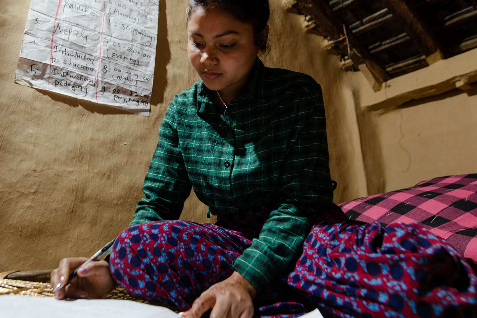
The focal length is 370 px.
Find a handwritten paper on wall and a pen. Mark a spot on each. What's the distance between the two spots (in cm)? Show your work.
Handwritten paper on wall: at (90, 21), depth ≈ 125.1 cm
Pen: at (84, 265), depth ≈ 66.1 cm
Offset across the image ≈ 65.2 cm
Depth offset = 125.1 − 66.1 = 59.0 cm
Straight-line distance = √(offset across the image² + depth offset²) = √(65.2² + 59.0²) = 87.9 cm
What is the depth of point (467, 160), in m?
1.781
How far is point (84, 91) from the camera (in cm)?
120.8
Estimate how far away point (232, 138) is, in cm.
85.6
